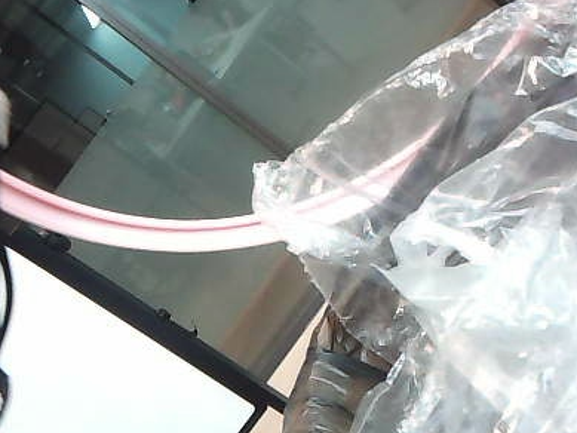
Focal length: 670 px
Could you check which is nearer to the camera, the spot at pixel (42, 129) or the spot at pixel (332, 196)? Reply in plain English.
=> The spot at pixel (332, 196) is in front.
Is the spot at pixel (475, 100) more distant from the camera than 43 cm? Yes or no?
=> No
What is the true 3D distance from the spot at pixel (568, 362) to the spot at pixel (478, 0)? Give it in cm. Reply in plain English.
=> About 304.6 cm apart.
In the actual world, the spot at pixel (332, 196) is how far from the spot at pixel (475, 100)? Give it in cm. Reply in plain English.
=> The distance is about 5.2 cm.
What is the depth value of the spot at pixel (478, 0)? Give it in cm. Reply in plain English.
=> Somewhere near 296.4 cm.
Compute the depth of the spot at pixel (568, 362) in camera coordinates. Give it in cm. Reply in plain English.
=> 17.6 cm, roughly.
